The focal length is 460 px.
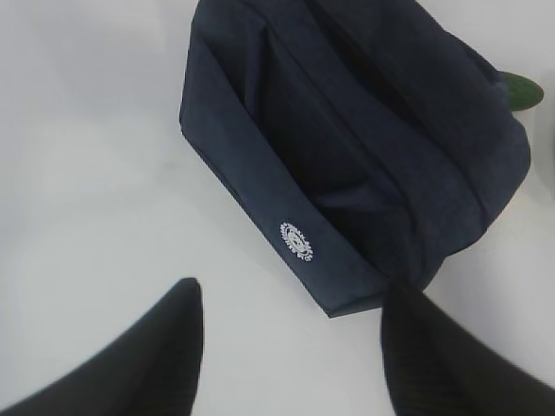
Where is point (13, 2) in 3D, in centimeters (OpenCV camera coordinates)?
(-23.9, -18.7, 42.1)

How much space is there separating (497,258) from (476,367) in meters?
0.404

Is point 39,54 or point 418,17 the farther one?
point 39,54

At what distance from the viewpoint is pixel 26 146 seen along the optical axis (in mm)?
390

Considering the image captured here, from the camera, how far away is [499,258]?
442 millimetres

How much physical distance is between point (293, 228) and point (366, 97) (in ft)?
0.381

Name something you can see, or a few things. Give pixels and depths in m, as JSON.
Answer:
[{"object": "bag", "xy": [361, 137], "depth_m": 0.228}]

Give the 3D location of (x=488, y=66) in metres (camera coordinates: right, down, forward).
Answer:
(0.170, -0.114, 0.370)

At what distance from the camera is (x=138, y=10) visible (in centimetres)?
44.3

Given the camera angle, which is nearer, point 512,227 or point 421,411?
point 421,411

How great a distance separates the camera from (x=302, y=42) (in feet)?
0.786

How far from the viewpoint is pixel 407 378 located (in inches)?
3.98

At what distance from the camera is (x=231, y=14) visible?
0.256 m

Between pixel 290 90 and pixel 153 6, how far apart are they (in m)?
0.268

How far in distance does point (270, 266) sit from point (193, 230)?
0.072 meters

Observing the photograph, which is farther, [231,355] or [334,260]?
[231,355]

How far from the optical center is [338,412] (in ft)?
1.240

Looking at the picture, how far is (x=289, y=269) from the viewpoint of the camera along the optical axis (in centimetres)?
40.2
